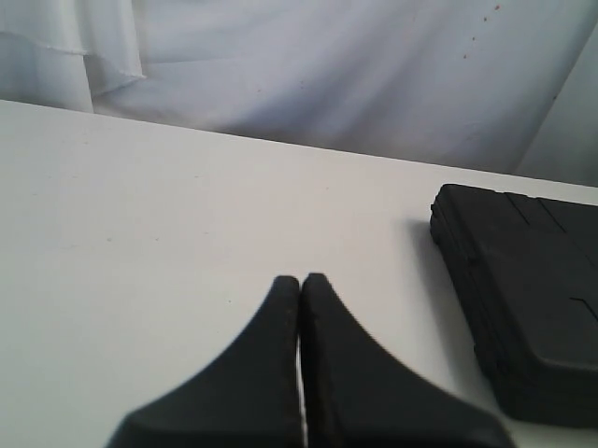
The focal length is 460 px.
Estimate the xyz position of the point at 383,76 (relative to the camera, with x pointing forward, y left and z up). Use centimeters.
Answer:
(83.4, -15.6, 23.0)

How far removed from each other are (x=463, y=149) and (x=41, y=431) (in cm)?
84.6

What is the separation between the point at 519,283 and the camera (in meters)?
0.375

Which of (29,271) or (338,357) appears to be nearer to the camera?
(338,357)

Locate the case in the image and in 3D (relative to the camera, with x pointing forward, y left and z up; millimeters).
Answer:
(522, 290), at (367, -178, -69)

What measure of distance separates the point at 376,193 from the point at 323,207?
0.298ft

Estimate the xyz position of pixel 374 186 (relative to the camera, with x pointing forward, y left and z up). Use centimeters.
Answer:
(62.0, -10.4, 2.3)

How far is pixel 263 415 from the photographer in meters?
0.056

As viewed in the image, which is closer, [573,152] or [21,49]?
[21,49]

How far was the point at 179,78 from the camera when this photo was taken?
82.4 centimetres

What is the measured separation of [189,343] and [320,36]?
1.982 ft

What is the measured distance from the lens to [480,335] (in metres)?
0.368

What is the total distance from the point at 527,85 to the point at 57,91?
2.715 ft

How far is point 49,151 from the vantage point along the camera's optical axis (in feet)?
1.873

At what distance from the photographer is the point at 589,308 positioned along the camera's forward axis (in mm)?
360

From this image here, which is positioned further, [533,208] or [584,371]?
[533,208]

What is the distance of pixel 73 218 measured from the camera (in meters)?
0.460

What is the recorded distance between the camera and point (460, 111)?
880mm
